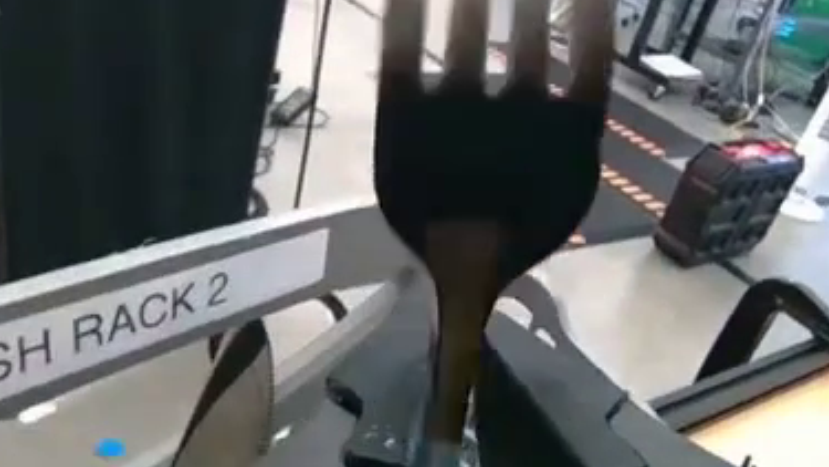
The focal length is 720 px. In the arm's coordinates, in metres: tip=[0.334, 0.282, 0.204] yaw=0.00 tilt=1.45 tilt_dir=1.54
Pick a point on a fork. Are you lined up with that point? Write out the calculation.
Fork: at (485, 129)
Spot straight below the gripper: (463, 349)
Offset right in the image ≈ -0.008 m (measured parallel to the ground, though from here the point appears right of the landing spot)
Offset up in the image ≈ -0.006 m (measured parallel to the ground, though from here the point appears above the landing spot)
Image right, in the arm's axes = (cos(yaw), sin(yaw)) = (cos(0.00), sin(0.00)) = (1.000, 0.000)
Image up, in the arm's axes = (-sin(yaw), cos(yaw)) = (0.000, 1.000)
Move = offset right * image right + offset up * image up = -0.008 * (1.000, 0.000) + (-0.006) * (0.000, 1.000) = (-0.008, -0.006) m
Goal = tip + move = (0.334, 0.282) + (-0.008, -0.006) = (0.326, 0.276) m
Length of the move = sqrt((-0.008)^2 + (-0.006)^2) = 0.010 m
Lined up (within 0.02 m)? 0.010 < 0.02, so yes
